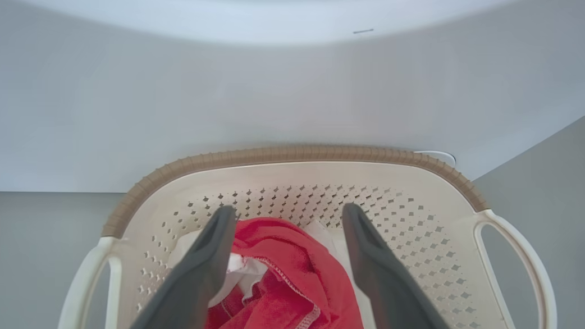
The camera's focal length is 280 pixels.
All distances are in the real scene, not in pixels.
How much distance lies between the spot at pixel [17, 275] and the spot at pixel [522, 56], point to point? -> Roughly 18.1 in in a straight line.
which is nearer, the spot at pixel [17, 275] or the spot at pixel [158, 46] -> Pretty sure it's the spot at pixel [158, 46].
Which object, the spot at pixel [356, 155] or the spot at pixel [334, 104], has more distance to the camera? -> The spot at pixel [356, 155] sits farther back.
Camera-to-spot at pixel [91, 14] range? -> Somewhere near 5.8 in.
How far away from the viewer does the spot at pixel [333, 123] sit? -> That's 8.9 in.
